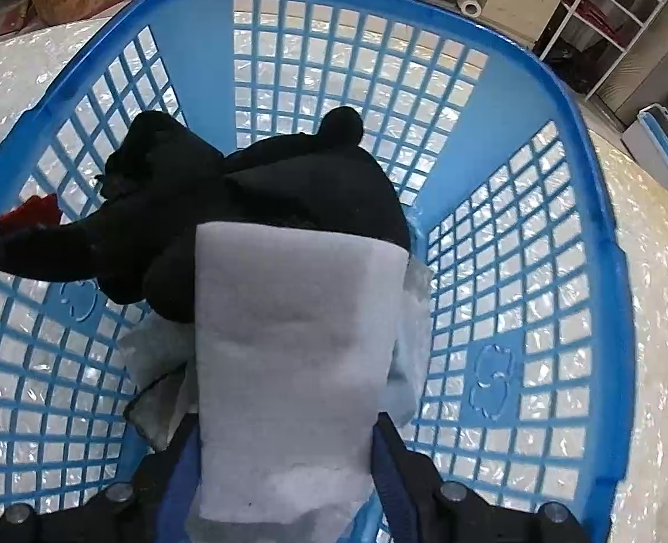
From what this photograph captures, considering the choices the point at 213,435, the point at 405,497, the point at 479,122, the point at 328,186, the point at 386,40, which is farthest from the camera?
the point at 479,122

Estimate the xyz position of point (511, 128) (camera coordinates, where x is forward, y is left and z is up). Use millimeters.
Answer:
(166, -94, 78)

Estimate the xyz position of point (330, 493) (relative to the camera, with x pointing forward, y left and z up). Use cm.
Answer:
(9.8, -0.1, -6.8)

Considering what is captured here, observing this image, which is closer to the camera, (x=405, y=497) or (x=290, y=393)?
(x=405, y=497)

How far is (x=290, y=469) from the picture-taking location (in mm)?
95

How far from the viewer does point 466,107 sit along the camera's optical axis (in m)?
0.17

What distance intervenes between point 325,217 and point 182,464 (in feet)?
0.28

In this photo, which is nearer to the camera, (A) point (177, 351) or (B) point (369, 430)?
(B) point (369, 430)

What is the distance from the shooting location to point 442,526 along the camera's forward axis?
59 millimetres

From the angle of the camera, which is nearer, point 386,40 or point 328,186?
point 328,186

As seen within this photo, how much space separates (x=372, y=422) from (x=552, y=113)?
169 mm

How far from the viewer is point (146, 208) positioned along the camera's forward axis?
108mm

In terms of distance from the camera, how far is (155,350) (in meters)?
0.15

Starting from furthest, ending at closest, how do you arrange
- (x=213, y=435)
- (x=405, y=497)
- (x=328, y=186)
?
(x=328, y=186), (x=213, y=435), (x=405, y=497)

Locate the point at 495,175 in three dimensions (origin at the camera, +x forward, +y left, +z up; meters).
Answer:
(0.196, -0.096, 0.059)

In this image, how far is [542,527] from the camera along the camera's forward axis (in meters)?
0.05

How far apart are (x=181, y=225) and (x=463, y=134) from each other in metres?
0.15

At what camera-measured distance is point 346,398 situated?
0.10m

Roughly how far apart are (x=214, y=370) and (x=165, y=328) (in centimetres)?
8.0

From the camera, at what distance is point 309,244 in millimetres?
87

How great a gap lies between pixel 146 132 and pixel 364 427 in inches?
5.41

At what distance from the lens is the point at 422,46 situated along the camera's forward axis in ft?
0.47
